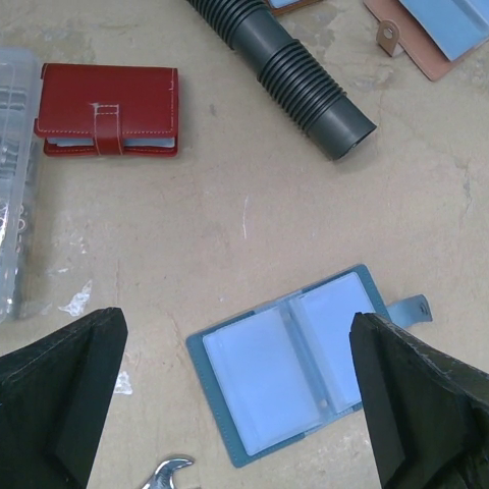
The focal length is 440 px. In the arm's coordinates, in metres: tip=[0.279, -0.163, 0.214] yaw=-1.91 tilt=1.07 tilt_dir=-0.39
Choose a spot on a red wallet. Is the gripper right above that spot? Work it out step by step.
Red wallet: pixel (108, 112)
Where the gripper would land: (221, 336)
Offset right in the picture ≈ -0.091 m
Offset up in the picture ≈ 0.163 m
Picture right, in the arm's axes = (cos(yaw), sin(yaw)) = (cos(-1.91), sin(-1.91)) = (-0.333, -0.943)
Picture up, in the arm's axes = (-sin(yaw), cos(yaw)) = (0.943, -0.333)
Move = offset right * picture right + offset up * picture up = -0.091 * (-0.333, -0.943) + 0.163 * (0.943, -0.333) = (0.184, 0.032) m
New position = tip + move = (0.279, -0.163) + (0.184, 0.032) = (0.463, -0.131) m
Length of the move = sqrt(0.184^2 + 0.032^2) = 0.187 m
Lined up (within 0.02 m)? 0.187 >= 0.02, so no
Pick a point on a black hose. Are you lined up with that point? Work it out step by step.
Black hose: pixel (293, 78)
Where the gripper would land: (221, 336)
Offset right in the picture ≈ 0.050 m
Offset up in the picture ≈ 0.200 m
Picture right, in the arm's axes = (cos(yaw), sin(yaw)) = (cos(-1.91), sin(-1.91)) = (-0.333, -0.943)
Picture up, in the arm's axes = (-sin(yaw), cos(yaw)) = (0.943, -0.333)
Move = offset right * picture right + offset up * picture up = 0.050 * (-0.333, -0.943) + 0.200 * (0.943, -0.333) = (0.172, -0.114) m
New position = tip + move = (0.279, -0.163) + (0.172, -0.114) = (0.451, -0.277) m
Length of the move = sqrt(0.172^2 + (-0.114)^2) = 0.206 m
Lined up (within 0.02 m)? 0.206 >= 0.02, so no
